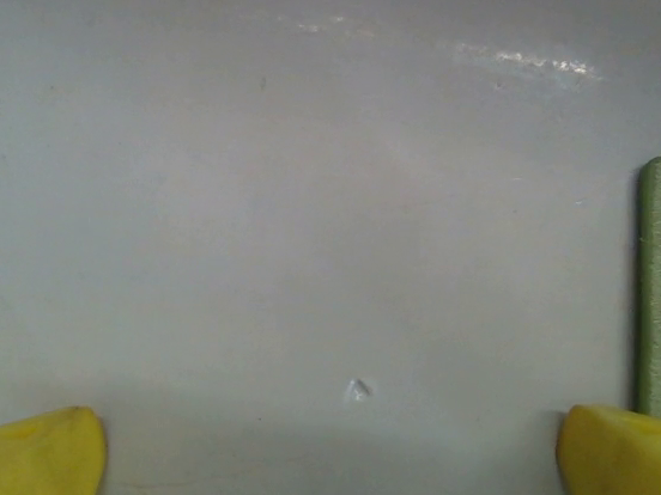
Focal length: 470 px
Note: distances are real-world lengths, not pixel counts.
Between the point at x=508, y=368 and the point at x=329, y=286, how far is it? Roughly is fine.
4 cm.

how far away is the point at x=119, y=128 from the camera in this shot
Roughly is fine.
10 cm.

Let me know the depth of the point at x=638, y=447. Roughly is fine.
7 cm.

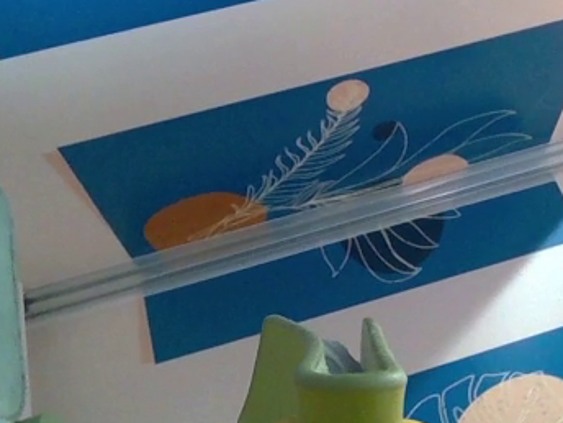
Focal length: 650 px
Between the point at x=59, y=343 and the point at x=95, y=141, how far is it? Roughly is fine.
33 cm.

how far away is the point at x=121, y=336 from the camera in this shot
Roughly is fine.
88 cm.

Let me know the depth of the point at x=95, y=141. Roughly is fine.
68 cm.

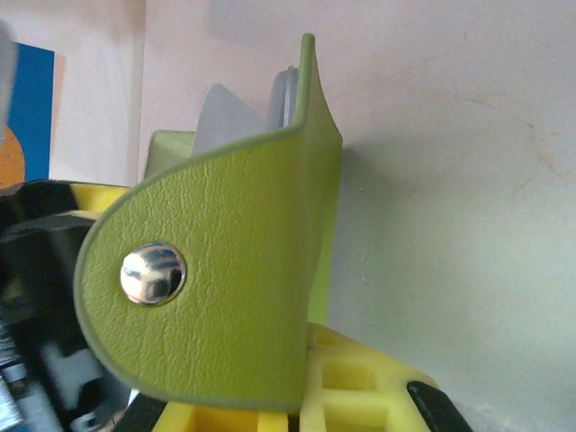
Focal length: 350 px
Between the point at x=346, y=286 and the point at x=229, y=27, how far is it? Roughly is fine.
23 cm.

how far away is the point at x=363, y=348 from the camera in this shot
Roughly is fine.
8 cm.

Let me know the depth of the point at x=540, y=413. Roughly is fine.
9 cm.

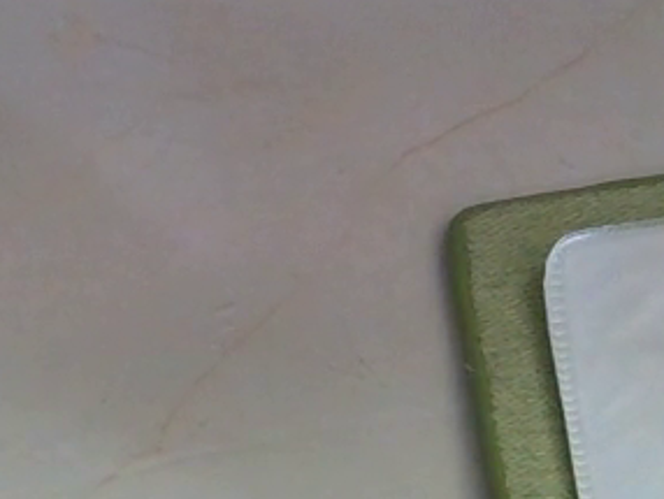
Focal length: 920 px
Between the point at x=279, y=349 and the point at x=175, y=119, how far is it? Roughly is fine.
3 cm.

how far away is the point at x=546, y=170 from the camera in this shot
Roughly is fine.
10 cm.

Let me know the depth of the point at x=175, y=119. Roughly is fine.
10 cm.

